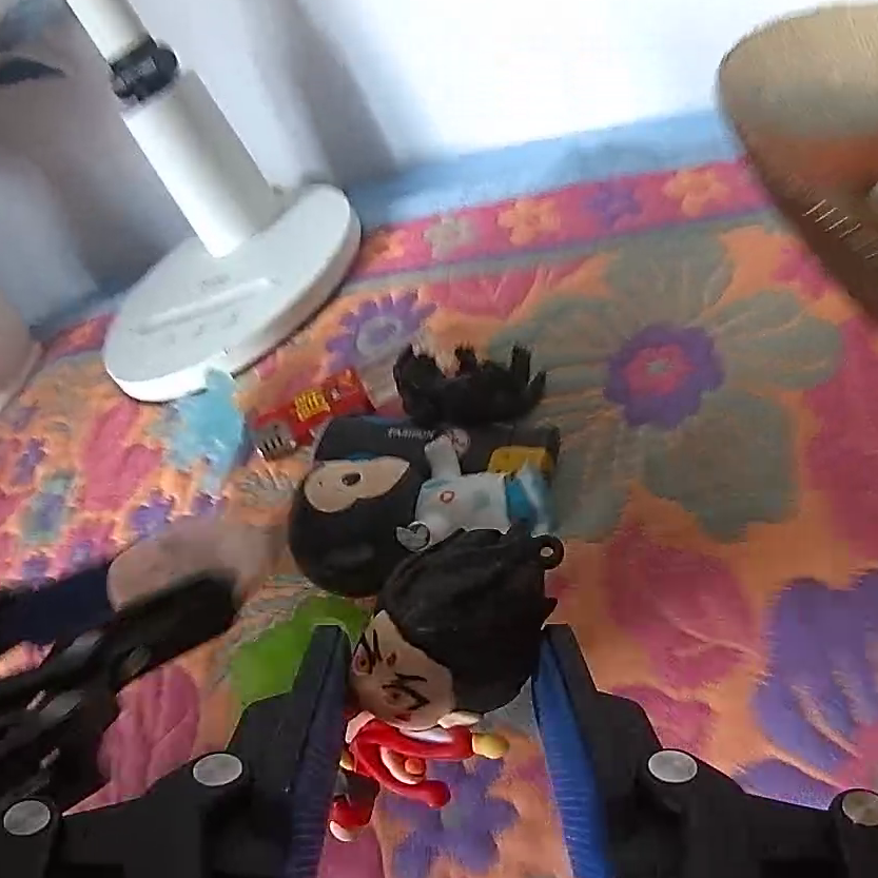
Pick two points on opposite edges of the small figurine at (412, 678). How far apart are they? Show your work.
True span ≈ 2.9 cm
Opposite edges: (352, 660), (502, 705)
Span in the image = √((502 − 352)² + (705 − 660)²) = 157 px
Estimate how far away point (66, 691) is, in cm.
11.5
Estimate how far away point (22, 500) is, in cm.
29.3
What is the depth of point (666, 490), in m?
0.171
